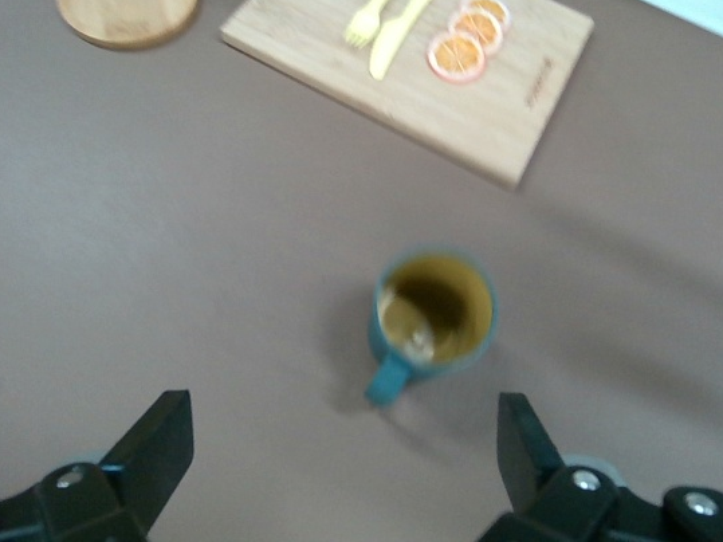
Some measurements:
1. Depth reading at the cup at pixel x=432, y=315?
Options: 431mm | 883mm | 1810mm | 3709mm
431mm
2. Which side would I find the cup at pixel x=432, y=315 on relative to my fingers, left or right?
Options: right | left
right
